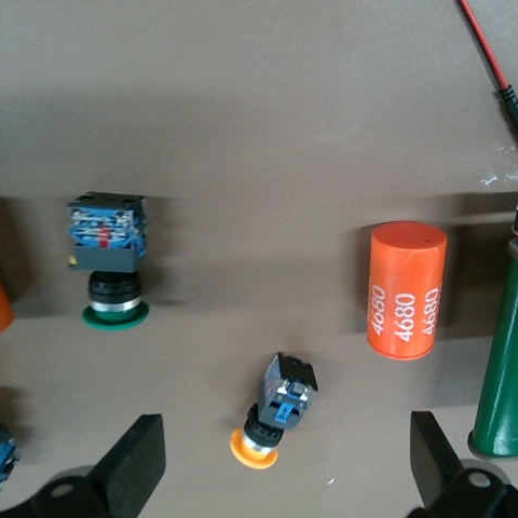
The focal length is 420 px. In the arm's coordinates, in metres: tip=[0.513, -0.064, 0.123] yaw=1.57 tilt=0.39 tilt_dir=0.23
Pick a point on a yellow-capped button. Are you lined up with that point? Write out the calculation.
Yellow-capped button: at (272, 412)
Where the gripper would land: (281, 267)
Gap right in the image ≈ -0.013 m
Gap up in the image ≈ -0.095 m
Image right, in the arm's axes = (cos(yaw), sin(yaw)) = (cos(1.57), sin(1.57)) = (0.001, 1.000)
Image up, in the arm's axes = (-sin(yaw), cos(yaw)) = (-1.000, 0.001)
Move = gap right * image right + gap up * image up = -0.013 * (0.001, 1.000) + (-0.095) * (-1.000, 0.001) = (0.095, -0.013) m
New position = tip + move = (0.513, -0.064) + (0.095, -0.013) = (0.608, -0.077) m
Length of the move = sqrt(0.095^2 + (-0.013)^2) = 0.096 m
Lined up (within 0.02 m)? 0.096 >= 0.02, so no
